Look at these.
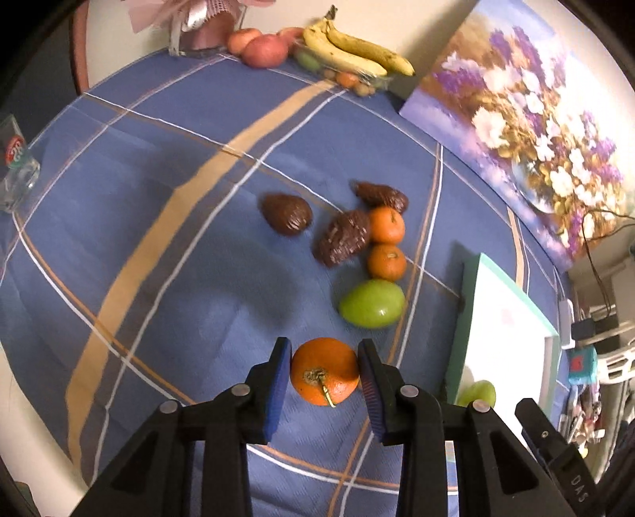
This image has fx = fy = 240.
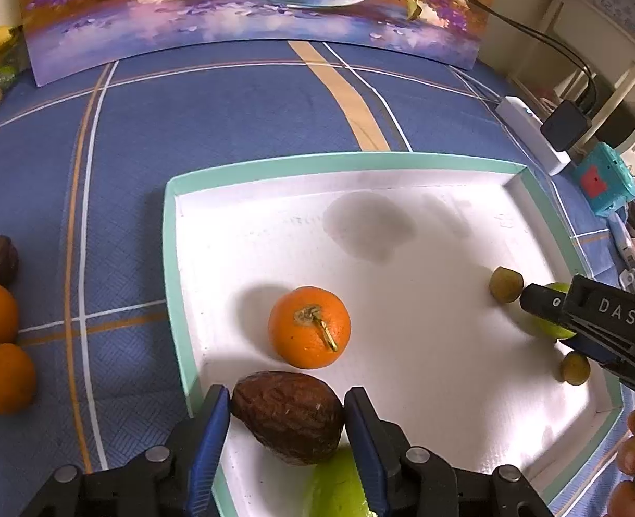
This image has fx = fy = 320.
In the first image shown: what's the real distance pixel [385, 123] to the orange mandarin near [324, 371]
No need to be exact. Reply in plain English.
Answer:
Just about 38 cm.
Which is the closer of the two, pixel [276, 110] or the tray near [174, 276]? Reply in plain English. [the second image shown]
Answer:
The tray near [174, 276], by the look of it.
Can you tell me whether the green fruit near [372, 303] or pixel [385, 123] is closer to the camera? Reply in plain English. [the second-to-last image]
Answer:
The closer one is the green fruit near [372, 303].
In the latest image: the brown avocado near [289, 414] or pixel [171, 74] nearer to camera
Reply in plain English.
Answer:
It's the brown avocado near [289, 414].
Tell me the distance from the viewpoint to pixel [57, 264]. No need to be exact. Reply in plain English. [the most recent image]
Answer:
I'd estimate 14 cm.
